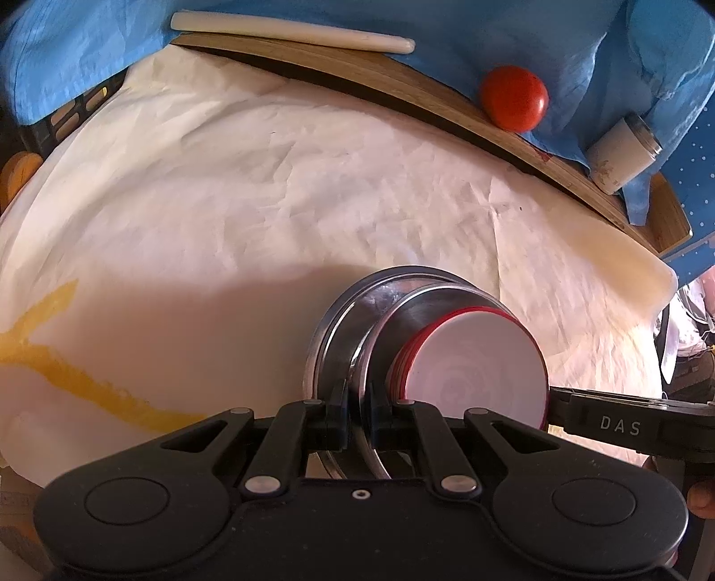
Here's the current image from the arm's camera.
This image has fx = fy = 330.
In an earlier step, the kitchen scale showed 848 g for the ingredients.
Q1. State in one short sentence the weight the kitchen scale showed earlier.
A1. The kitchen scale showed 848 g.

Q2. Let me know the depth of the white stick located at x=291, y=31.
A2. 8.5 inches

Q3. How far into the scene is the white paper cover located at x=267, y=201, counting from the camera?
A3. 9.1 inches

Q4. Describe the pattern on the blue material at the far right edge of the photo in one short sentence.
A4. It is covered with small white dots.

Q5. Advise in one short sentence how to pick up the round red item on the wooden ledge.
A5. Grip it gently around its sides so that it isn't squashed and doesn't roll off.

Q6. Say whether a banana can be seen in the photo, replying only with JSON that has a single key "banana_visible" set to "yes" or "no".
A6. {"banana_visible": "no"}

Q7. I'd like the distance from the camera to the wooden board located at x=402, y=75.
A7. 10.1 inches

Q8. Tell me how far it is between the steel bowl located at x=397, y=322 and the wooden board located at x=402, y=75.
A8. 9.8 inches

